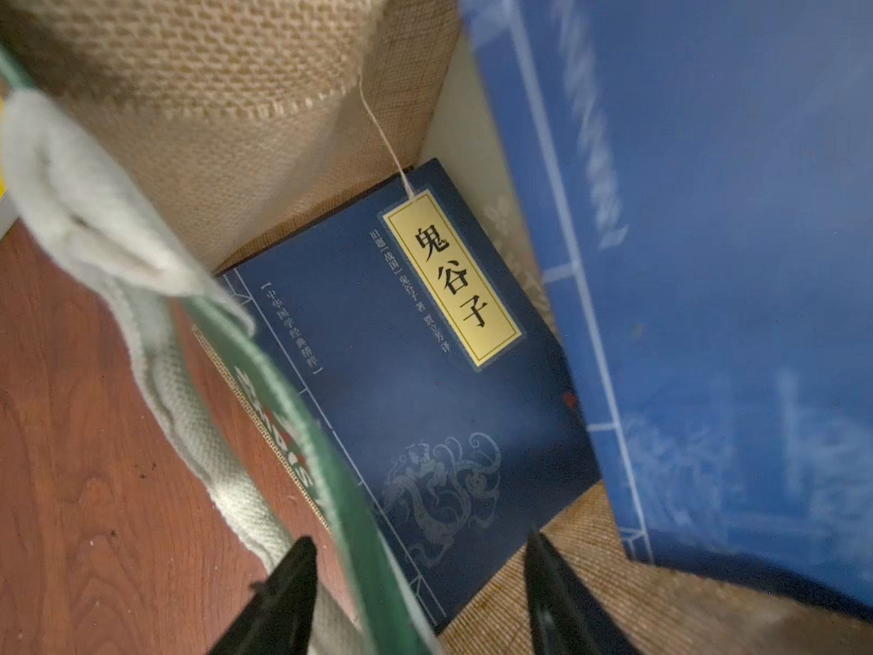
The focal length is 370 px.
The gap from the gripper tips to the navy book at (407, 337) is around 0.120 metres.
